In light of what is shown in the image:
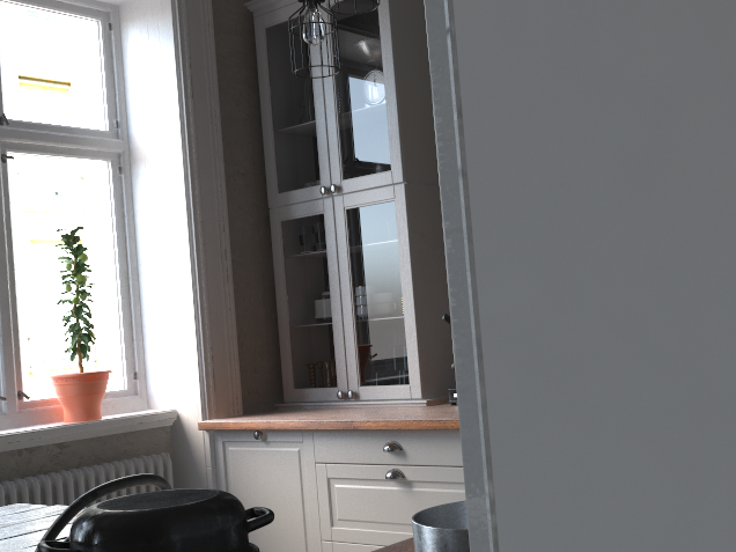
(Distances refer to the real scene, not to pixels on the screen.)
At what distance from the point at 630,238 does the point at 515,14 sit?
0.33 feet

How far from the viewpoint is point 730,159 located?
344mm

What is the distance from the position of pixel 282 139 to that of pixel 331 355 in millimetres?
1023

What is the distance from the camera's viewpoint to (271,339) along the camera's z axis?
479 centimetres

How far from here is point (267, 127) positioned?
15.7ft

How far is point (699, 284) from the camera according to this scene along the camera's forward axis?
351 mm

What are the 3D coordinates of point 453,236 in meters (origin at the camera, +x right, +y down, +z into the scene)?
(0.04, -0.02, 0.47)

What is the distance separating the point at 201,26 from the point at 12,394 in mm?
1797

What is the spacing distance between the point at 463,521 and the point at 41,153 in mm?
3681

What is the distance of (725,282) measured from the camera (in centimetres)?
35

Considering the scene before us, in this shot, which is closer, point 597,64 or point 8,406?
point 597,64

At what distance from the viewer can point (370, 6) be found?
14.4 feet

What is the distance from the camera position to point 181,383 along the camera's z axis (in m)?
4.51

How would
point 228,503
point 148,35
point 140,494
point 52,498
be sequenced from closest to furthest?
point 228,503, point 140,494, point 52,498, point 148,35

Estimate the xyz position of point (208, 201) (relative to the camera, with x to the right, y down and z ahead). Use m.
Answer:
(-0.70, -0.33, 4.54)

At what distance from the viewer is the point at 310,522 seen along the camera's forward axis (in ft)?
13.1

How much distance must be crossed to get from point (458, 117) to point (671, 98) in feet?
0.30

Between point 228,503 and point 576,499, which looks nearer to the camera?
point 576,499

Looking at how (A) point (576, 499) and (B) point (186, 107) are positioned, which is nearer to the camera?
(A) point (576, 499)

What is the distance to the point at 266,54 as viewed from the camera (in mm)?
4779

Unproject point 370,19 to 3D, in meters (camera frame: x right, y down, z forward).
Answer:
(0.01, -1.09, 4.39)

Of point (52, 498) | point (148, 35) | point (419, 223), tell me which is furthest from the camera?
point (148, 35)

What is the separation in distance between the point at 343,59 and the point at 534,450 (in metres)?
4.22
